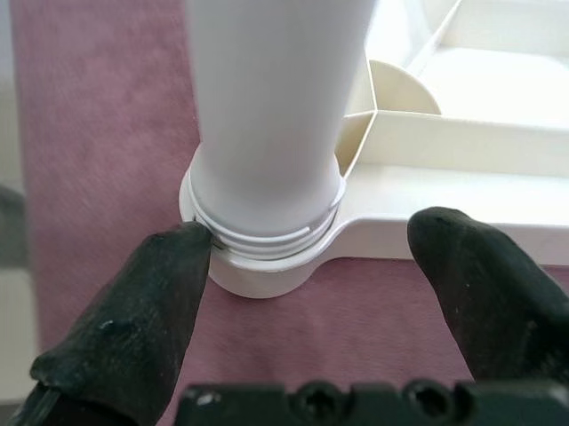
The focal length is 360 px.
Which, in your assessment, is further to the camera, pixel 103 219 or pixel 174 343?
pixel 103 219

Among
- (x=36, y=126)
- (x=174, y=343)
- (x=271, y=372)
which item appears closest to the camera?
(x=174, y=343)

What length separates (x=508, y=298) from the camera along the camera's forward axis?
0.217 ft

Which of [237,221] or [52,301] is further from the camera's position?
[52,301]

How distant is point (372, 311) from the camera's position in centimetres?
16.5

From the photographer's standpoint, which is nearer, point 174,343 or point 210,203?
point 174,343

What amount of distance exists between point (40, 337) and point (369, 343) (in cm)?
13.3

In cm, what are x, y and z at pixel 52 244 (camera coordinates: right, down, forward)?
(-10.4, 1.6, 16.1)

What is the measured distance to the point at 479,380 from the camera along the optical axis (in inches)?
2.91

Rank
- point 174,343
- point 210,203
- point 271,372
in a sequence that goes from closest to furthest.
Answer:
point 174,343
point 210,203
point 271,372

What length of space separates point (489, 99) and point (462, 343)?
9.47 inches

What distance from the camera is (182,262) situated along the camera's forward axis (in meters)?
0.08

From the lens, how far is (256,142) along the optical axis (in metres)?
0.08

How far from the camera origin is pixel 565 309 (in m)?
0.06

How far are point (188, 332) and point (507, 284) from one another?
0.214 feet

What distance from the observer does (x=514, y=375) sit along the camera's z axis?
0.06m

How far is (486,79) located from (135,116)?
257 millimetres

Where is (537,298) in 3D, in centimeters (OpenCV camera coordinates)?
(4.4, 1.6, 6.2)

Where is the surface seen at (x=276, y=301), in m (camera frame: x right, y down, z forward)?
(-0.004, 0.041, 0.159)

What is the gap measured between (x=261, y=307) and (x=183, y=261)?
0.283ft

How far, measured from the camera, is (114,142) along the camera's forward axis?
19.9cm

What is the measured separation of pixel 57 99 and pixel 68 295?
127mm

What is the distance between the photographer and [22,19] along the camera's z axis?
0.24 meters
